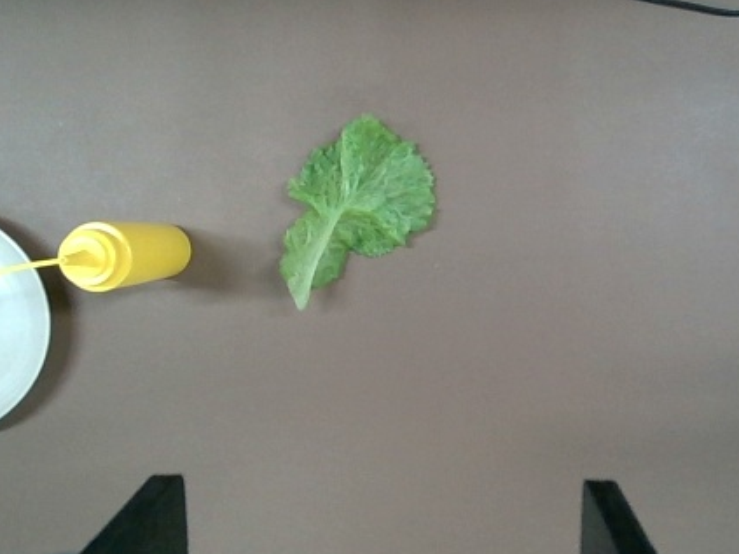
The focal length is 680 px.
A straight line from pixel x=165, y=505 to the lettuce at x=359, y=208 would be forty-five centimetres long.
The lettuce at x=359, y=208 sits fifty-eight centimetres from the camera.
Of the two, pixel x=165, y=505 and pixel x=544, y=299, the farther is pixel x=544, y=299.
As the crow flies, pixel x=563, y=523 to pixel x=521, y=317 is nineteen centimetres.
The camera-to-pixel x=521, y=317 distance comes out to sixty centimetres.
